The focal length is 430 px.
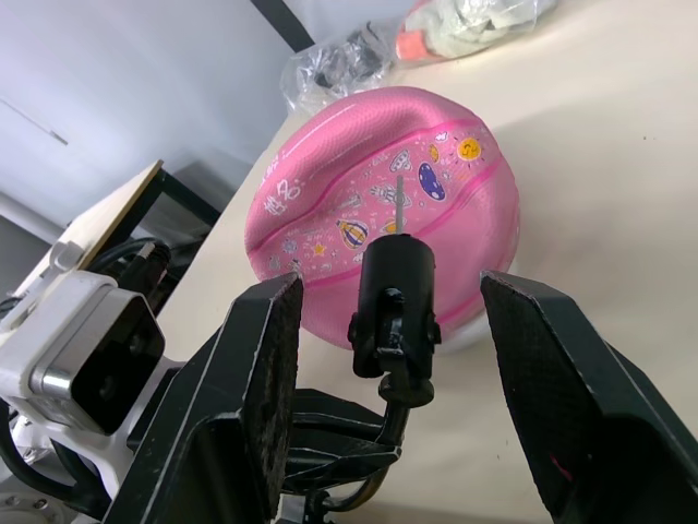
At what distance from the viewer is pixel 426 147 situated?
0.791ft

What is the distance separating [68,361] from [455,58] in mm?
523

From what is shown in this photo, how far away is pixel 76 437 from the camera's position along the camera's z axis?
5.96 inches

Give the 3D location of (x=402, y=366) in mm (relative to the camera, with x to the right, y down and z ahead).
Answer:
(12, 24, 94)

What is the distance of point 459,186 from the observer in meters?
0.23

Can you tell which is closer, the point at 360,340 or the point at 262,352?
the point at 262,352

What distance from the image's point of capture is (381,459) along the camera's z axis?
0.472 feet

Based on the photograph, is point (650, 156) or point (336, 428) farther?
point (650, 156)

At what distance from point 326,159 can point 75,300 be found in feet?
0.54

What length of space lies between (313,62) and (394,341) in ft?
2.25

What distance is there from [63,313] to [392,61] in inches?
22.72

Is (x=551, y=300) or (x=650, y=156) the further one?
(x=650, y=156)

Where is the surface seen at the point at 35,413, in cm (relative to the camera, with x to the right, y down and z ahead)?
(-10.7, 5.3, 14.3)

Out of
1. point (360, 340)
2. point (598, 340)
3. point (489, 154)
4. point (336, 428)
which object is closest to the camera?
point (598, 340)

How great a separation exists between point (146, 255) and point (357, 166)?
0.471 ft

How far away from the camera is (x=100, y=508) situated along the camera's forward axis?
177mm

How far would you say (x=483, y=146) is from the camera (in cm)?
22.4

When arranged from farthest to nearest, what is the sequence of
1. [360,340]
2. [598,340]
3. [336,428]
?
[336,428], [360,340], [598,340]

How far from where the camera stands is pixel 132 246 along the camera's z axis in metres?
0.19

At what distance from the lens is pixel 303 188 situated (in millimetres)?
278

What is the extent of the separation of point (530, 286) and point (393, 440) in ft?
0.27

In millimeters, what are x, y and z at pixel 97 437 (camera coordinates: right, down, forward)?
(-93, 66, 154)

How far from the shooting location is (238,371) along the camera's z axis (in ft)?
0.21
